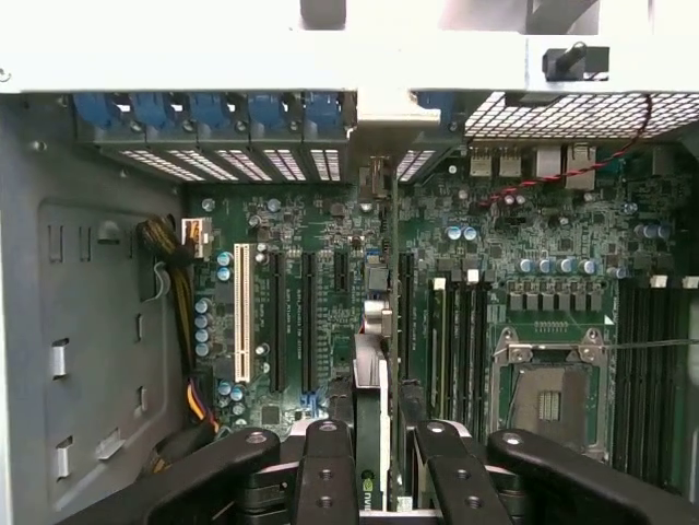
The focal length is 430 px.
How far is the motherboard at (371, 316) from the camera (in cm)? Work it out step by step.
Real size ≈ 31.4 cm
Opposite edges: (197, 315), (681, 318)
Apparent size = √((681 - 197)² + (318 - 315)²) = 484 px
Depth = focal length × real size / apparent size = 430 × 31.4 / 484 = 27.9 cm
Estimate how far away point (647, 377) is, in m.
0.279
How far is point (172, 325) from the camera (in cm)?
26.2
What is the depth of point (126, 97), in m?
0.155
